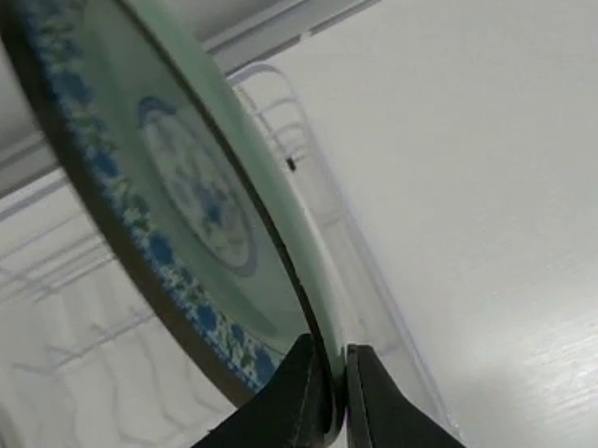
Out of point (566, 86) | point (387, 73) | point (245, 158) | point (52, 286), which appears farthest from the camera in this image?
point (52, 286)

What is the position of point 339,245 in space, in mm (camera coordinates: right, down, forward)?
(32, 17, 496)

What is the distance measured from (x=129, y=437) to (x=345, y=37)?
0.38m

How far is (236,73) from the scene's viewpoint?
57.3 cm

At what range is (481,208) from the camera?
1.538 feet

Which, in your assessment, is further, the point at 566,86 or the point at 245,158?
the point at 566,86

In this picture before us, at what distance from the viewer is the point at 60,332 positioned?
0.55 metres

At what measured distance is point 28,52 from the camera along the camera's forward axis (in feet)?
0.66

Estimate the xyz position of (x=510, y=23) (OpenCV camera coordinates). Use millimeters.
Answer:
(169, -160, 505)

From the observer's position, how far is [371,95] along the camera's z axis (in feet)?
1.72

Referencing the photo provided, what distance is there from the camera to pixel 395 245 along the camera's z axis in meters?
0.48

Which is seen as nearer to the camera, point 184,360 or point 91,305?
point 184,360

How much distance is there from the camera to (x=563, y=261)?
439 mm

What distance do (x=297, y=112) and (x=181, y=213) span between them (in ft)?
1.15

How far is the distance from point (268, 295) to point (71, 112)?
0.09m

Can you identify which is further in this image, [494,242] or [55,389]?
[55,389]

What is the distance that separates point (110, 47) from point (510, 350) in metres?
0.35

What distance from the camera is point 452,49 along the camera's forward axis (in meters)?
0.51

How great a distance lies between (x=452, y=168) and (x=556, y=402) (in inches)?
7.39

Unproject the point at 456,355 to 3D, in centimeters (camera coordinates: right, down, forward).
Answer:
(11.3, 9.4, 44.3)

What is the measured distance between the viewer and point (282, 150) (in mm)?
529

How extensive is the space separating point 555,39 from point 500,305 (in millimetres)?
214

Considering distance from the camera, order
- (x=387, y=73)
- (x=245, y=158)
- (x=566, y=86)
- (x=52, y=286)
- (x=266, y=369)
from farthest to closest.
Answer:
(x=52, y=286) → (x=387, y=73) → (x=566, y=86) → (x=266, y=369) → (x=245, y=158)
